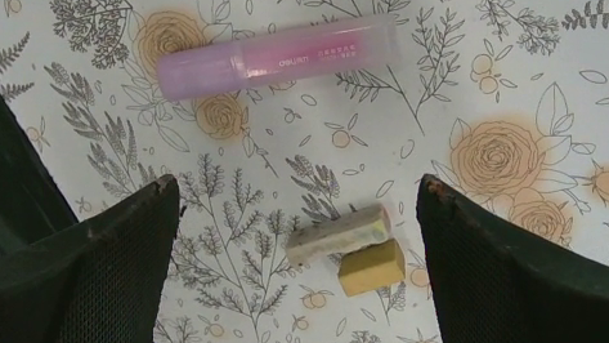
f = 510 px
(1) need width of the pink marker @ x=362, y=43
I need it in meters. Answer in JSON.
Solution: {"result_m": 0.022}
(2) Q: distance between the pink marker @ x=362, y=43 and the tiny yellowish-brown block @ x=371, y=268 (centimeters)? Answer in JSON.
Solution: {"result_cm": 11.3}
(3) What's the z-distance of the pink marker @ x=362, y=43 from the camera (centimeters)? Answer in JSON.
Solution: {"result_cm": 22.8}
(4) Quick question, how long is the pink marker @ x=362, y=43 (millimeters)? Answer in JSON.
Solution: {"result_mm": 114}
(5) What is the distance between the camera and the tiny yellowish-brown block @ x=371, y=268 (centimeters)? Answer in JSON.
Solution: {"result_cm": 25.5}
